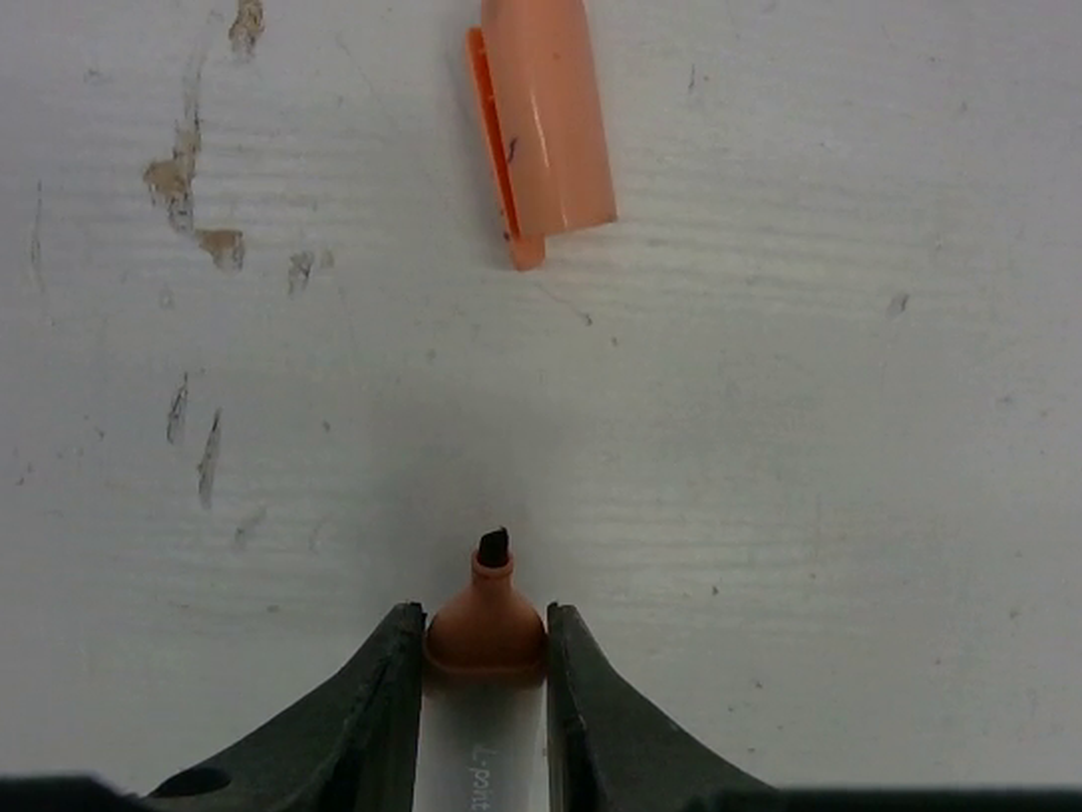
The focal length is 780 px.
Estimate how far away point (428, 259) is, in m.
0.147
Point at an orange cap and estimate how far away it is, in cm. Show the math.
Pixel: (532, 60)
Edges: (486, 138), (602, 119)
Span in the image = √((602 − 486)² + (138 − 119)²) = 118 px
Physical span ≈ 2.0 cm
Distance = focal length × physical span / span in the image = 780 × 2.0 / 118 = 13.2 cm
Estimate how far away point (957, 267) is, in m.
0.158
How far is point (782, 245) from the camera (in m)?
0.153
